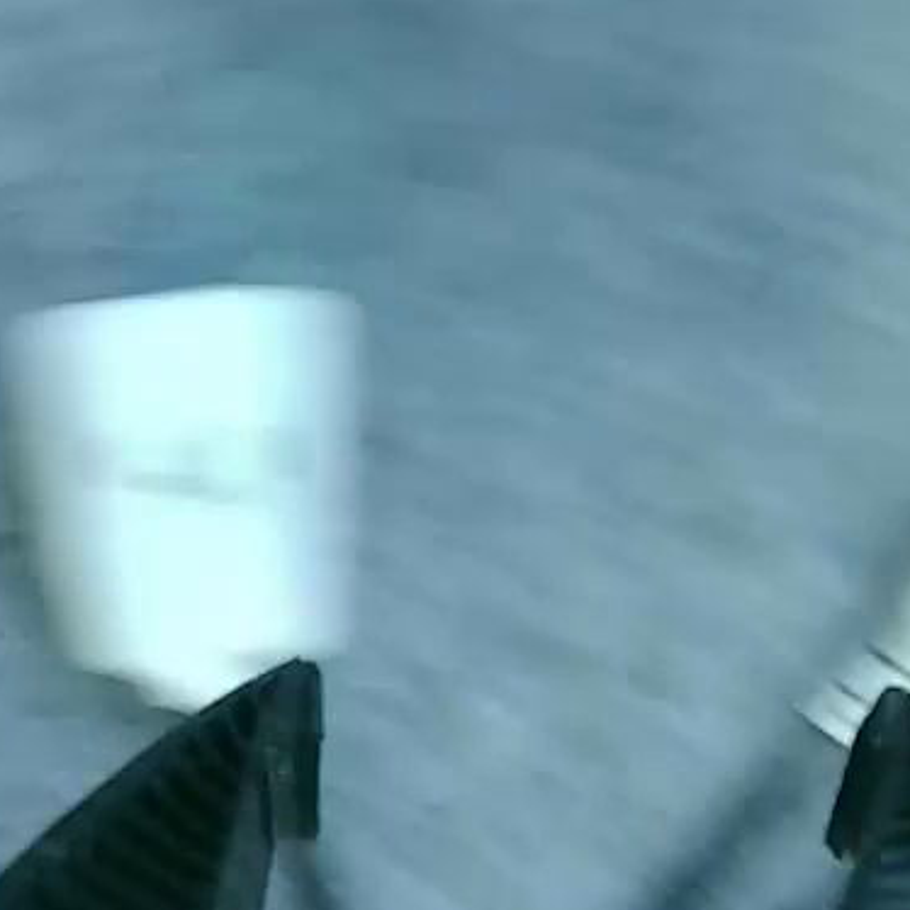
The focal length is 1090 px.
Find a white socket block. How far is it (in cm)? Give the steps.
Position in the image: (186, 419)
Edge pixels: (31, 520), (352, 479)
Size in pixels = √((352 − 31)² + (520 − 479)²) = 324 px
True size ≈ 4.4 cm
Depth = focal length × true size / size in pixels = 1090 × 4.4 / 324 = 14.8 cm
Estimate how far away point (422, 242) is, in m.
0.144
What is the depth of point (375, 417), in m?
0.149
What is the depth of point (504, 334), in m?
0.147
